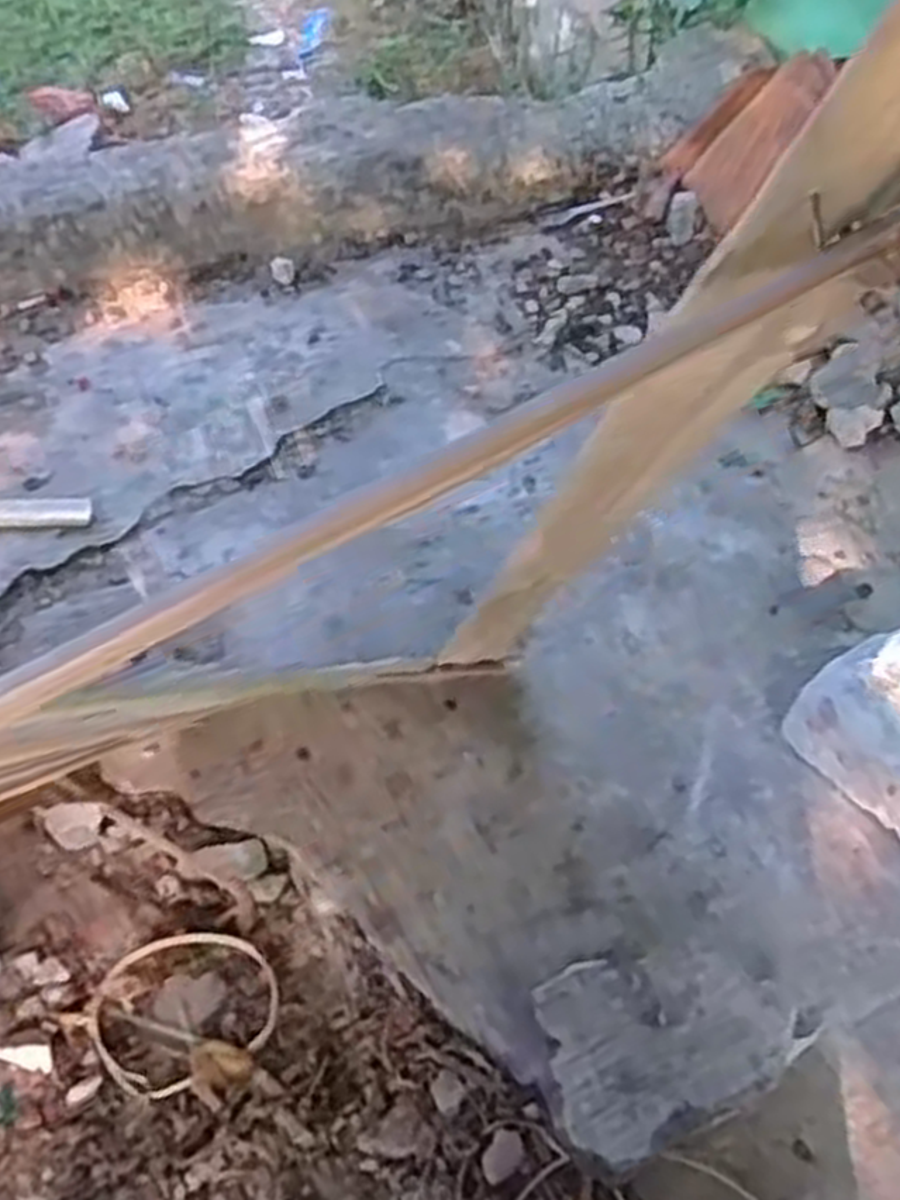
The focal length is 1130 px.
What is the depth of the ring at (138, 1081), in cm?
86.8
